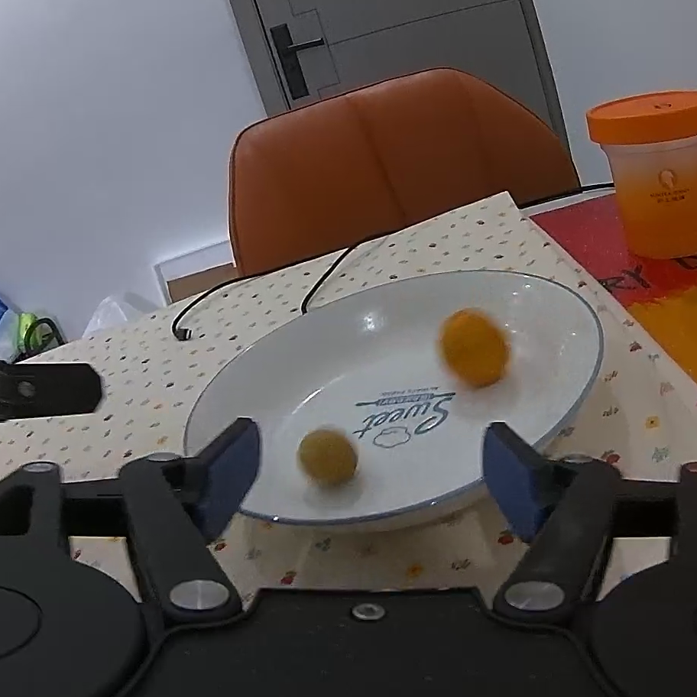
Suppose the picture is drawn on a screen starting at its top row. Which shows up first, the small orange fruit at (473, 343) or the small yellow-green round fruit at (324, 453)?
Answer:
The small orange fruit.
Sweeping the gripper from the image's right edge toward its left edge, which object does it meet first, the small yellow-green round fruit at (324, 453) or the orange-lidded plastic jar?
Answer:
The orange-lidded plastic jar.
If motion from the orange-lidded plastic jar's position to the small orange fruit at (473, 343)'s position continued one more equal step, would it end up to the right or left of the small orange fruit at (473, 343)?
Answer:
Left.
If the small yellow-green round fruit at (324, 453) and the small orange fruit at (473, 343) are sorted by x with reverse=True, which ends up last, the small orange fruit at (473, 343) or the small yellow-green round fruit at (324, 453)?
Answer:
The small yellow-green round fruit.
